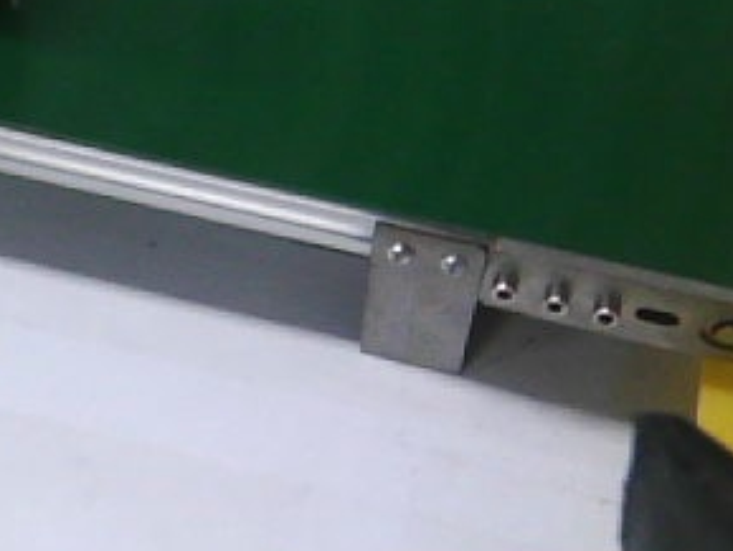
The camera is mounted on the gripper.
depth of the spot at pixel (612,72) (millimetres):
393
the spot at pixel (579,458) observed depth (millimetres):
398
3D dist the spot at pixel (422,285) to the spot at pixel (579,458) (millimetres):
76
the spot at pixel (196,486) range from camera (millimetres):
384
the spot at pixel (44,486) depth from viewpoint (millimetres):
380
depth to the spot at pixel (166,501) (millimetres):
380
measured distance the spot at pixel (44,486) to the spot at pixel (196,486) (millimetres):
46
measured depth of the spot at pixel (422,285) (millimetres):
373
